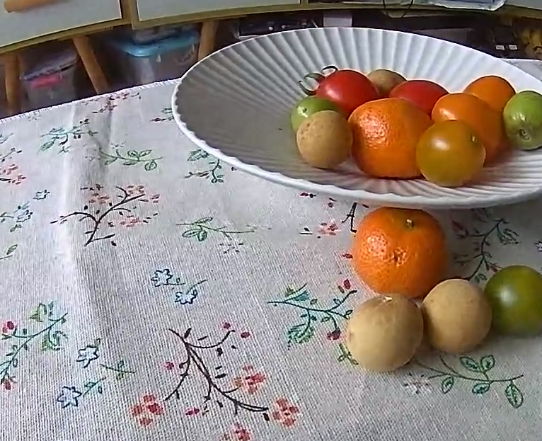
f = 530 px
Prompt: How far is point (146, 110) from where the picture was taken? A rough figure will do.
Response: 34 cm

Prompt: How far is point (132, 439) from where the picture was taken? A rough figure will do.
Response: 15 cm

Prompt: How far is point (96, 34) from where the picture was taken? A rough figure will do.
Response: 111 cm

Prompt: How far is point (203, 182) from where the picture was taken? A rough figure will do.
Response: 27 cm

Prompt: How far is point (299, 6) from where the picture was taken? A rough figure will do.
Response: 114 cm

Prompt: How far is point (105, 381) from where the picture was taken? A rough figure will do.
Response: 17 cm

